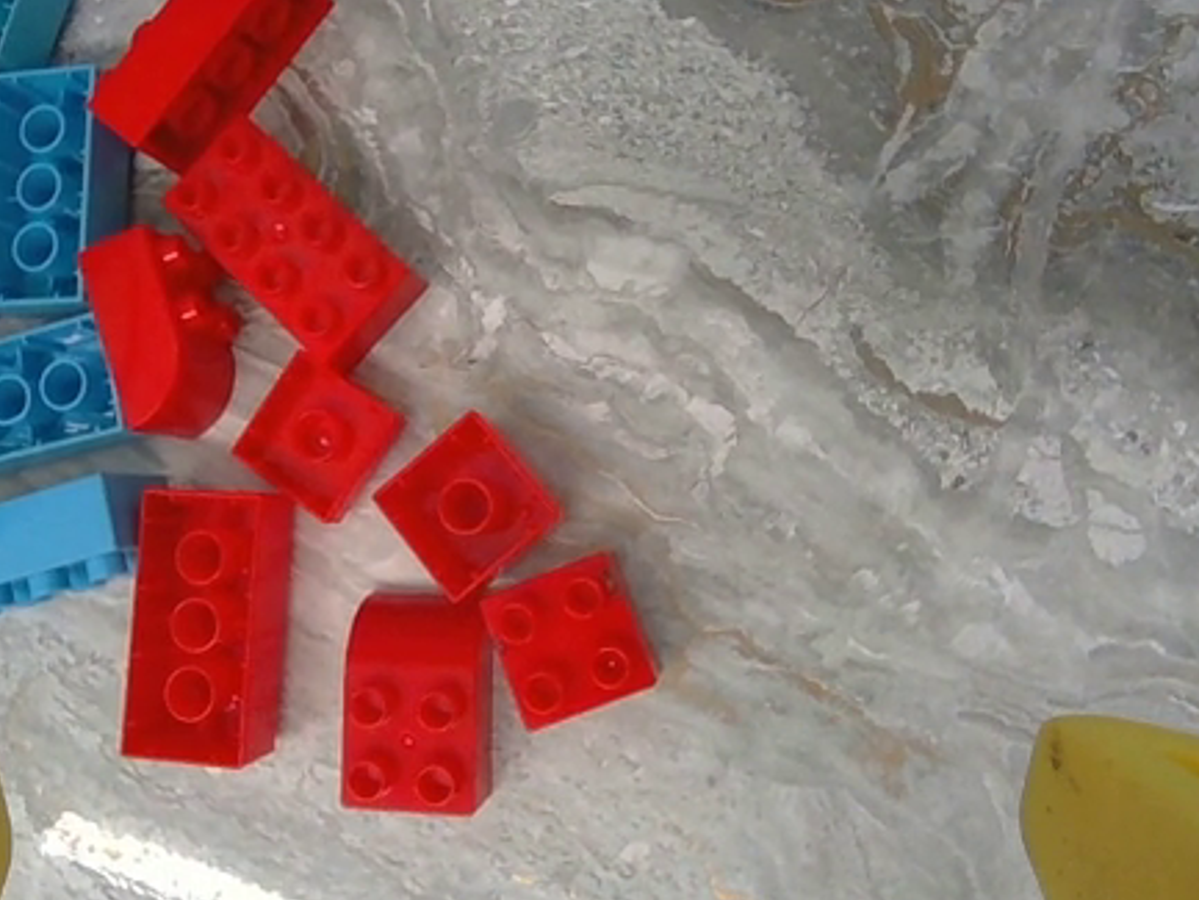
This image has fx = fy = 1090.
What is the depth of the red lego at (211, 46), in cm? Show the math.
Physical size ≈ 3.1 cm
Opposite edges: (164, 9), (266, 89)
Size in the image = √((266 - 164)² + (89 - 9)²) = 130 px
Distance from the camera = focal length · physical size / size in the image = 1090 · 3.1 / 130 = 26.0 cm
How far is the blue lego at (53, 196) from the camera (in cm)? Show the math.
Physical size ≈ 6.6 cm
Opposite edges: (53, 70), (53, 314)
Size in the image = 314 - 70 = 244 px
Distance from the camera = focal length · physical size / size in the image = 1090 · 6.6 / 244 = 29.5 cm
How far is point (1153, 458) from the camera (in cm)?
24.1
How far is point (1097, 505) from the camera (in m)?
0.241
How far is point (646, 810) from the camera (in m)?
0.252
